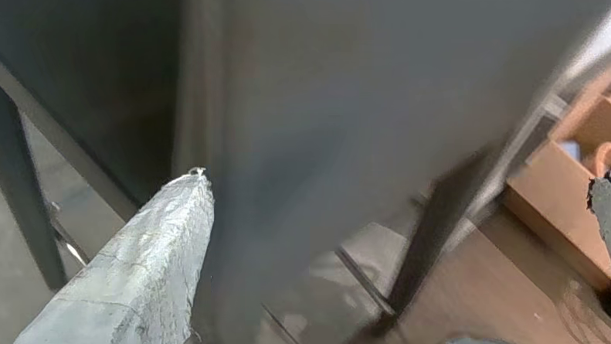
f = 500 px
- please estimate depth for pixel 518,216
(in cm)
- approximately 102.7 centimetres
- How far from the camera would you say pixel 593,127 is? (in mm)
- approximately 1099 millimetres
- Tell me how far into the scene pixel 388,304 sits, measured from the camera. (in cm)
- approximately 77.6 centimetres
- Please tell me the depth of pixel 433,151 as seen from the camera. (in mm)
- approximately 346 millimetres
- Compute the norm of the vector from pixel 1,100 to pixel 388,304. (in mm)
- approximately 569 millimetres
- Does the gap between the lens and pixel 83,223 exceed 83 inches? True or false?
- false
